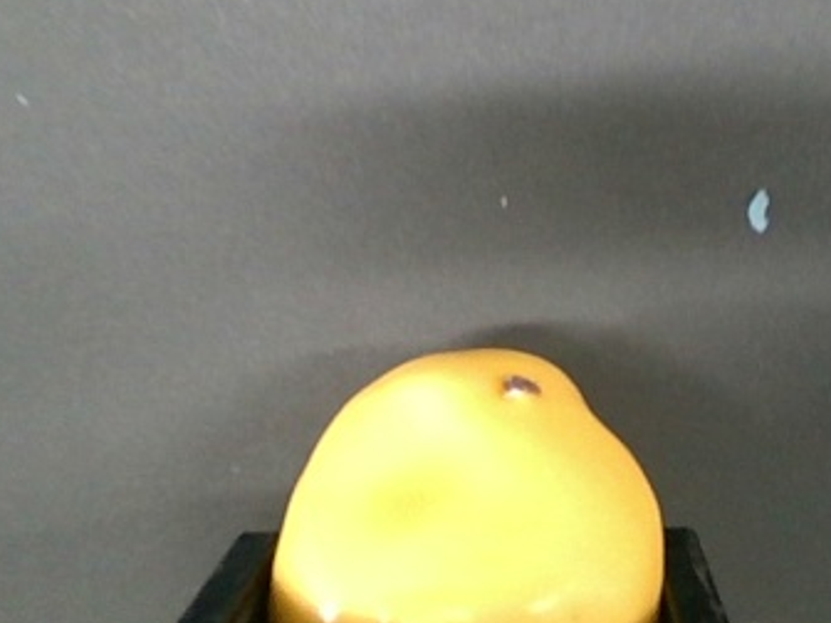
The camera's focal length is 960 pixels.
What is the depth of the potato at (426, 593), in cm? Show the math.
Actual span ~ 5.2 cm
Opposite edges: (273, 593), (661, 593)
Span in the image = 661 - 273 = 388 px
Depth = focal length * actual span / span in the image = 960 * 5.2 / 388 = 12.9 cm
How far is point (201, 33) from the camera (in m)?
0.157
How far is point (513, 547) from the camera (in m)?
0.121
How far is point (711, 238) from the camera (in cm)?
16.5
